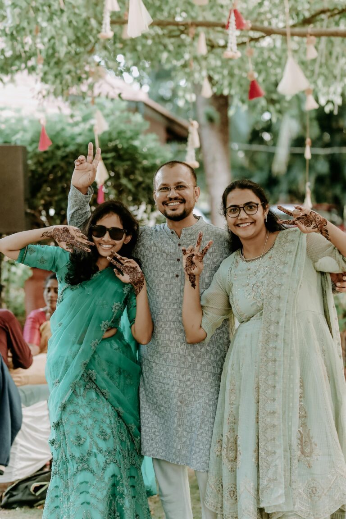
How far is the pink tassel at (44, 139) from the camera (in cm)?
503.9
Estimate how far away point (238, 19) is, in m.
4.62
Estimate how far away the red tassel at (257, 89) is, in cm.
519.9
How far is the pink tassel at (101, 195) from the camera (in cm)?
527.0
